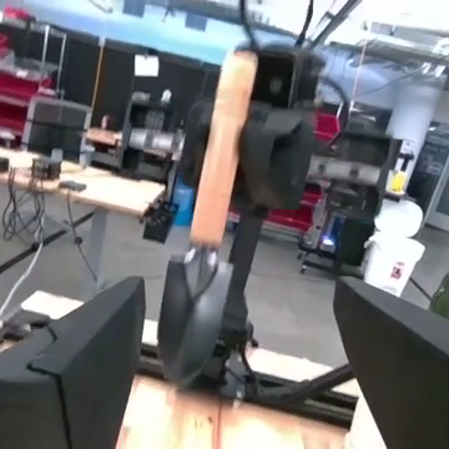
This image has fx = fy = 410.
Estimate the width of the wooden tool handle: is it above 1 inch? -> No
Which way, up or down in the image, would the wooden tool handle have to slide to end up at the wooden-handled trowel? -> Down
